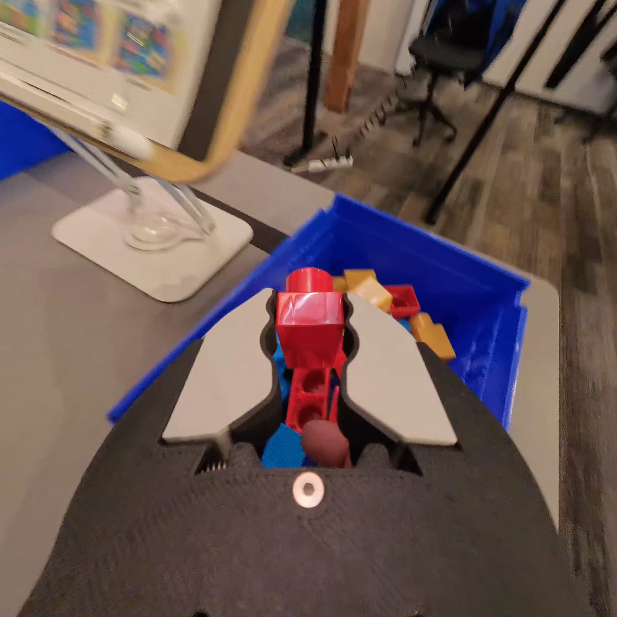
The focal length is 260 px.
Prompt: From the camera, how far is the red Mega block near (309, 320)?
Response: 121 mm

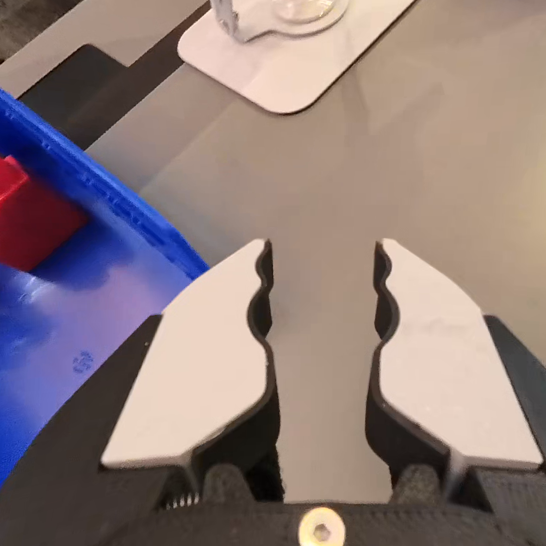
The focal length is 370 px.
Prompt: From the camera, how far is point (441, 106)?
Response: 281 mm

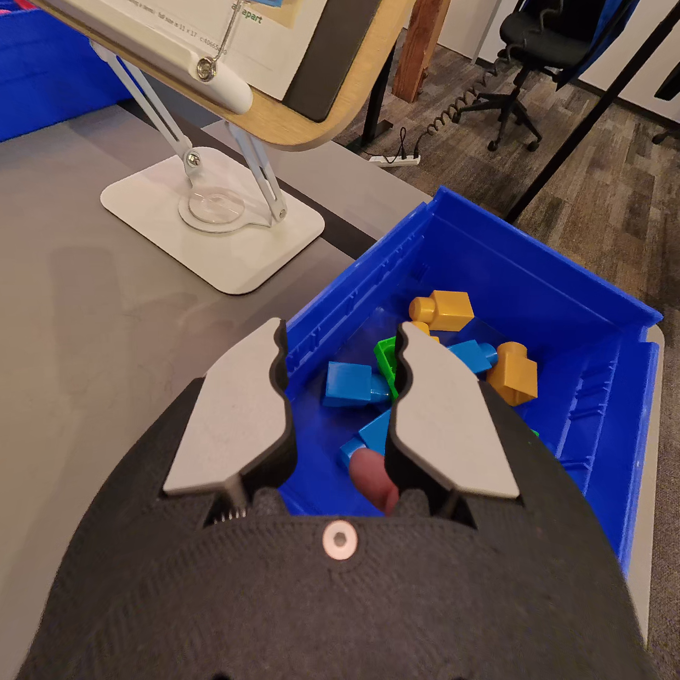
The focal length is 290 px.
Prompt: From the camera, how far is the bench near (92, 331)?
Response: 258 mm

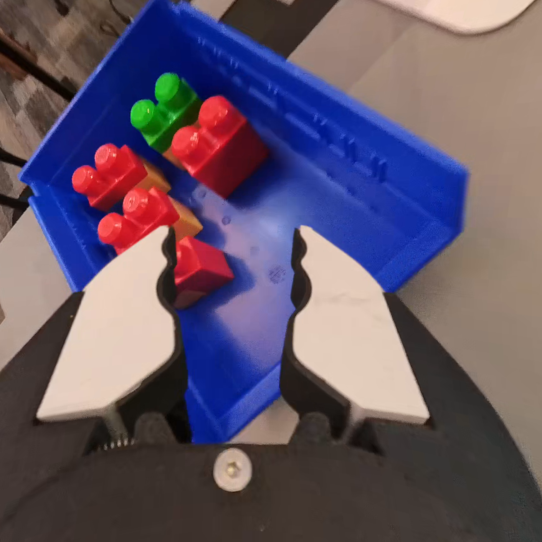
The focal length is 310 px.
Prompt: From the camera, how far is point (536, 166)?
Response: 227 mm

